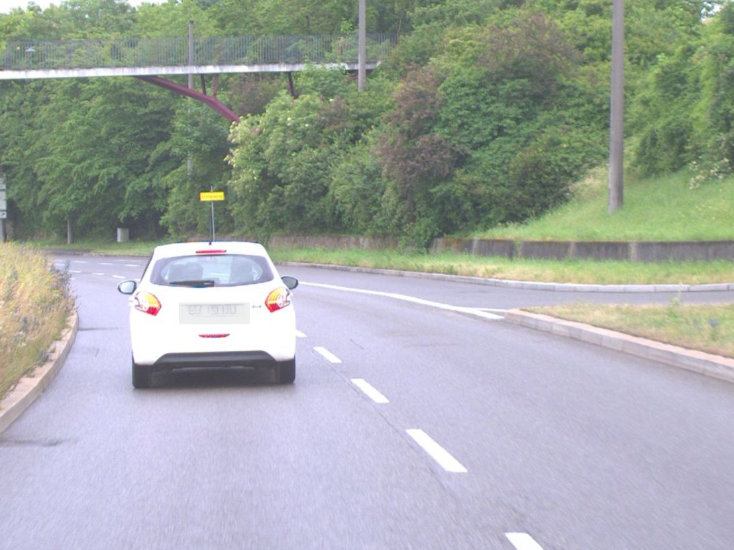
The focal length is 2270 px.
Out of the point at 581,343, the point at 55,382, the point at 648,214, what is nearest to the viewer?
the point at 55,382

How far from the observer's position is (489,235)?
213 feet

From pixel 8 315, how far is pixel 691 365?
275 inches

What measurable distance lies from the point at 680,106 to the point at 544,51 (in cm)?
872

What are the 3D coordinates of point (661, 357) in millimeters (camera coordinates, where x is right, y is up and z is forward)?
(3169, -887, 24488)

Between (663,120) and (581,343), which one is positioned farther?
(663,120)

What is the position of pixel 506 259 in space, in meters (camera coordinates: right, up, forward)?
(3.39, 0.39, 55.42)

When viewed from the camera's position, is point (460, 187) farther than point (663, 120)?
Yes

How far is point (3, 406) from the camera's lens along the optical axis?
57.0 feet

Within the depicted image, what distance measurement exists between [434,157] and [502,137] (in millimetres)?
2080

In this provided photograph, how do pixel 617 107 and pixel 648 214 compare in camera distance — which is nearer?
pixel 648 214

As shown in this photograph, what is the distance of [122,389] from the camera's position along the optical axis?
2245 cm

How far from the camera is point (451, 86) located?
69.0 m

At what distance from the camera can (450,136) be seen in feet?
220

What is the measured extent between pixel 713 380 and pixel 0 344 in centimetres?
664

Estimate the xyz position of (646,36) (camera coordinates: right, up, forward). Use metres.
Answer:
(8.91, 7.55, 72.33)

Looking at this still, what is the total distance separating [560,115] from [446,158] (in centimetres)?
356

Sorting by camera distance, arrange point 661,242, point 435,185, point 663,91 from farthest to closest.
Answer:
1. point 435,185
2. point 663,91
3. point 661,242

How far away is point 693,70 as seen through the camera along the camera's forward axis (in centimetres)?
5925

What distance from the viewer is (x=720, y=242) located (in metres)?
46.5

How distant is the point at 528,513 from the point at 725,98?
146 feet

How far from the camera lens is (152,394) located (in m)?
21.5

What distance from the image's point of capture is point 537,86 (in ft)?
221
